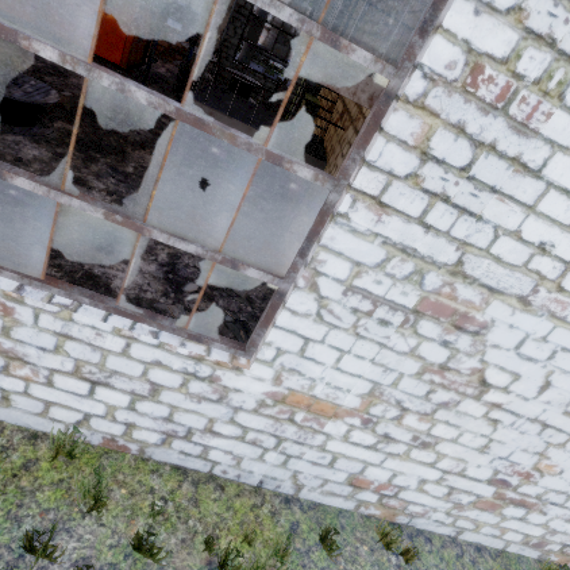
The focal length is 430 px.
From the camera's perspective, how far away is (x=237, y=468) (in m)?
5.40

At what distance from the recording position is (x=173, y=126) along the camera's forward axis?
13.4m

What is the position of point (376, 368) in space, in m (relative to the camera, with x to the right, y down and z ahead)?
(0.96, 0.85, 4.46)

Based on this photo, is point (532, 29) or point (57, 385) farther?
point (57, 385)

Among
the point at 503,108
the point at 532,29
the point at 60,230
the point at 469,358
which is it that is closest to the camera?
the point at 532,29

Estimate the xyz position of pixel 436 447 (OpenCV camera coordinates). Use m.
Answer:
(1.83, 1.93, 5.13)

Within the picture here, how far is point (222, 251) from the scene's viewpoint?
13.2ft

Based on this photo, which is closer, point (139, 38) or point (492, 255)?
point (492, 255)

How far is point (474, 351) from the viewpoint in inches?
169

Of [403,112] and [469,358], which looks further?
[469,358]

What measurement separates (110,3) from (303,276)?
1558cm

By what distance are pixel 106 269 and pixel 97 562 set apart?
4.02 m

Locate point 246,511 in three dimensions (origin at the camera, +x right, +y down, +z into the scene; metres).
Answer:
(-0.42, 2.65, 5.30)

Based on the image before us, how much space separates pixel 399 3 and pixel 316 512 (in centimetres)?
908

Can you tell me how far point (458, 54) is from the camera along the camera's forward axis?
2.84m

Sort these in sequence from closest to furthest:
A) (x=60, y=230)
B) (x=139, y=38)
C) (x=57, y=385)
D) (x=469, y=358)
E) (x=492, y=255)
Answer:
(x=492, y=255) → (x=469, y=358) → (x=57, y=385) → (x=60, y=230) → (x=139, y=38)

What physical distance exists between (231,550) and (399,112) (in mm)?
4374

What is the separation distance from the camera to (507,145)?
316cm

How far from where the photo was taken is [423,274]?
3.83 meters

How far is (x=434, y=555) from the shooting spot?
5.83m

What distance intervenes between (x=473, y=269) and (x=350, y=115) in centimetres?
587

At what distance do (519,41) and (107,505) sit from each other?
5.60 m

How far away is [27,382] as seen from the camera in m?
4.70
